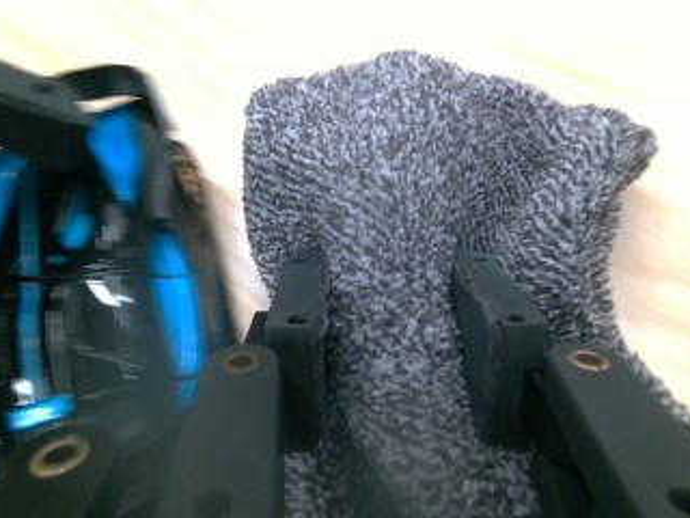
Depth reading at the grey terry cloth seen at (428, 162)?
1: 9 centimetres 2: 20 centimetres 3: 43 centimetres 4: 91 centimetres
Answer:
1
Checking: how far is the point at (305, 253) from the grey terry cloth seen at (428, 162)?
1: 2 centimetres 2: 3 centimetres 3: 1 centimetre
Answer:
2
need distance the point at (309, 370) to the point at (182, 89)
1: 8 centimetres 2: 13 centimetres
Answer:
2
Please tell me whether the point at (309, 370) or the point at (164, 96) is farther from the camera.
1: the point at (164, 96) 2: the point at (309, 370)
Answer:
1
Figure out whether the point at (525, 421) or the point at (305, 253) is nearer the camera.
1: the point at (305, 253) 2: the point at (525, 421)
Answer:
2
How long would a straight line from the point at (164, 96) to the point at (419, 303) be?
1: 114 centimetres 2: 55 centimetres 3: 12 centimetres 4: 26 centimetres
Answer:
3
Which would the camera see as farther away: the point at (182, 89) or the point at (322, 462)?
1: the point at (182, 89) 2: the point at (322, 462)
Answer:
1
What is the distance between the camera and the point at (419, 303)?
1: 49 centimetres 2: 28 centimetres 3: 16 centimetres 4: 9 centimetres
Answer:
4
